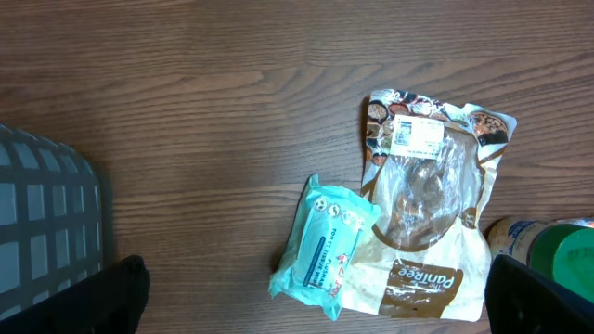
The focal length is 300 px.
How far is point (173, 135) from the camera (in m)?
0.32
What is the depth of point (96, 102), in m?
0.32
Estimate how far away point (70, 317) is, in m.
0.06
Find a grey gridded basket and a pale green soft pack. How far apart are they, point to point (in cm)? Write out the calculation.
Grey gridded basket: pixel (50, 191), depth ≈ 20.6 cm
Pale green soft pack: pixel (337, 216), depth ≈ 29.2 cm
Difference in the image plane ≈ 21.1 cm
Depth difference = 29.2 - 20.6 = 8.6 cm
Total distance = sqrt(difference in the image plane^2 + depth difference^2) = sqrt(21.1^2 + 8.6^2) = 22.8 cm
